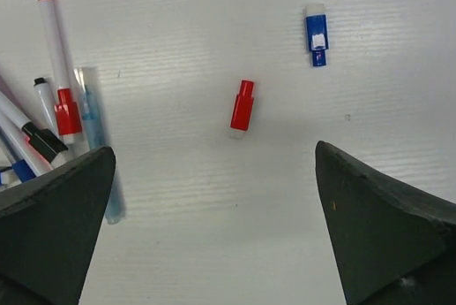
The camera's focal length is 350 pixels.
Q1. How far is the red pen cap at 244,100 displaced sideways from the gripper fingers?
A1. 1.8 cm to the right

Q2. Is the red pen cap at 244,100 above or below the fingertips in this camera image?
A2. above

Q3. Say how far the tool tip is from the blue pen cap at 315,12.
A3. 13.6 cm

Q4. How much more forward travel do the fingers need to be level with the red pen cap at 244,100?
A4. 7.4 cm

